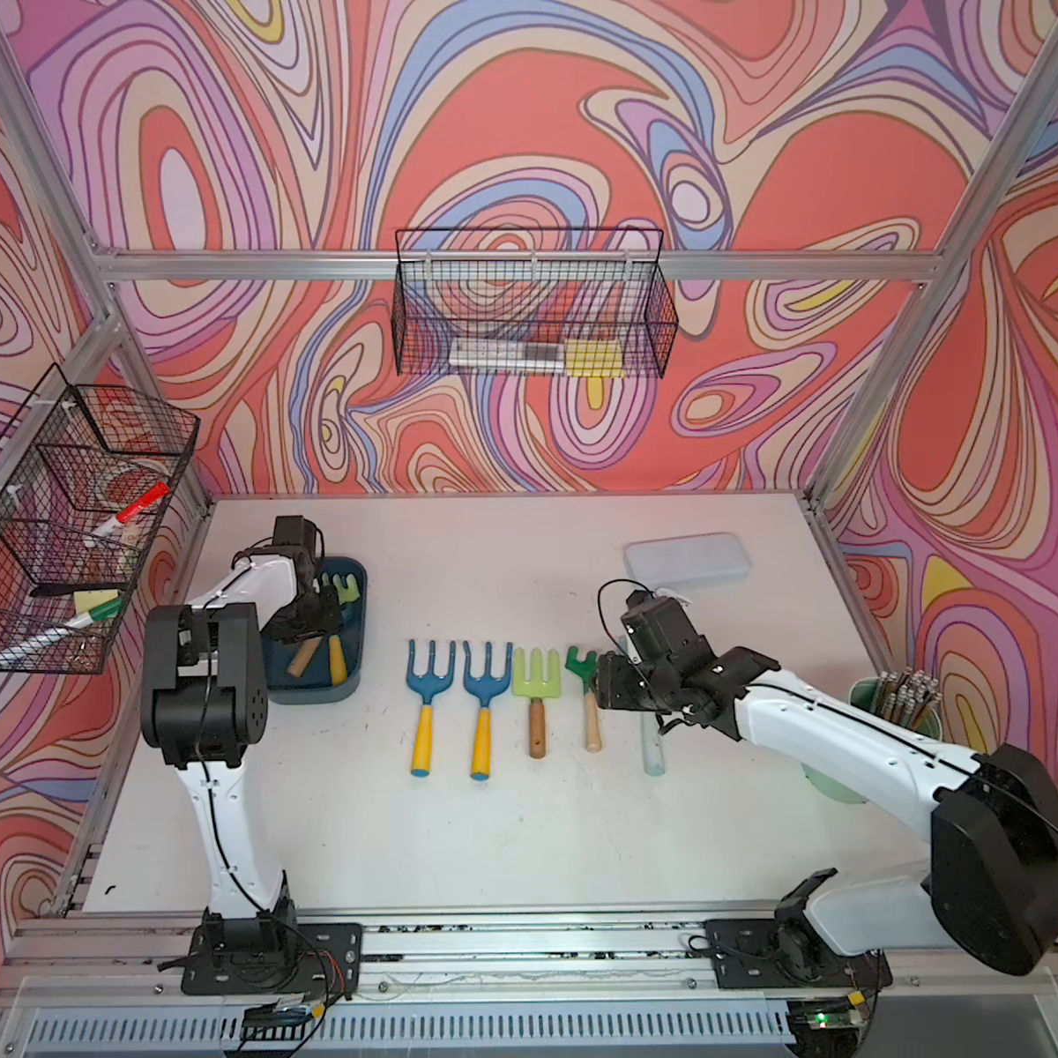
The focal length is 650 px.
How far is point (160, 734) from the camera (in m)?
0.554
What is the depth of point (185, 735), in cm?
55.2
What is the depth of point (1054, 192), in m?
0.756
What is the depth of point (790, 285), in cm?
96.0
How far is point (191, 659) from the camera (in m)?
0.602
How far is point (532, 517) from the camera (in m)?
1.263
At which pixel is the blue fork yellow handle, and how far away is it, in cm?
(485, 686), 97.7 cm
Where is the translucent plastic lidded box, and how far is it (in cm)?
(681, 559), 110.6 cm
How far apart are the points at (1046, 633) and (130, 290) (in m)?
1.289
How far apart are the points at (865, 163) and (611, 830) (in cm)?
93.0
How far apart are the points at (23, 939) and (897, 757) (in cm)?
96.6
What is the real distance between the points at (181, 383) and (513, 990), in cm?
99.8
